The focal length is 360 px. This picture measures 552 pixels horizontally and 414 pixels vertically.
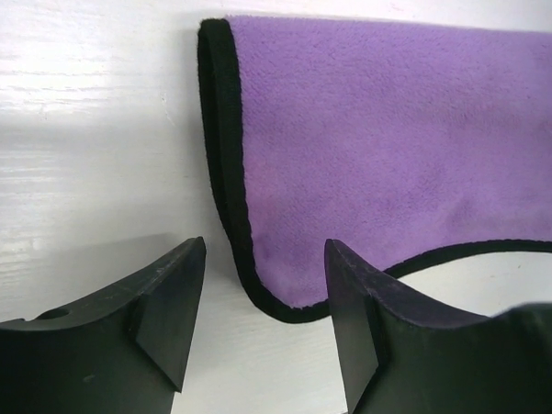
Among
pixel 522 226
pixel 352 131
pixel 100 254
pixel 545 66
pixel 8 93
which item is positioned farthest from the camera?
pixel 522 226

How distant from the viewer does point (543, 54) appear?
0.764 feet

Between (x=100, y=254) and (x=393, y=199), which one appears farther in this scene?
(x=393, y=199)

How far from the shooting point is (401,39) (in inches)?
7.38

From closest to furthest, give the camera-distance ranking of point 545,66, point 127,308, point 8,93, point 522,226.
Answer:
point 127,308 < point 8,93 < point 545,66 < point 522,226

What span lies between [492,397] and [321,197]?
0.149m

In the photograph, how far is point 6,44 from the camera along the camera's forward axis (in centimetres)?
12.4

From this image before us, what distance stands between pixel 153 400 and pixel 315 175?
0.407 ft

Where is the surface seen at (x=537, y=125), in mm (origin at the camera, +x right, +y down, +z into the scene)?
(182, -57, 246)

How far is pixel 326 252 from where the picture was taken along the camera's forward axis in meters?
0.164

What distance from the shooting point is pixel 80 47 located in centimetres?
13.3

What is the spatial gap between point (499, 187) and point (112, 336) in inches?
10.06

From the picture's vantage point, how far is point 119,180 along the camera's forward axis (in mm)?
148

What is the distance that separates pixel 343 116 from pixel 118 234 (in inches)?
4.75

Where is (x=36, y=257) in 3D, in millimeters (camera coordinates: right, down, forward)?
(-95, 20, 141)

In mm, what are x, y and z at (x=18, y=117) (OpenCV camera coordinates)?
(-94, -32, 130)

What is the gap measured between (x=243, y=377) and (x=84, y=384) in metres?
0.144

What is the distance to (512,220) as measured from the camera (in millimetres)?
254

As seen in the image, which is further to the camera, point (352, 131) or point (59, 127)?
point (352, 131)

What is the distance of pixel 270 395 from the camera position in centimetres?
20.1

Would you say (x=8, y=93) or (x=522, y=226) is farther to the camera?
(x=522, y=226)

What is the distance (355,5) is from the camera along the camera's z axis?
174 millimetres

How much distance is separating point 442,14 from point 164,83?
0.155 m
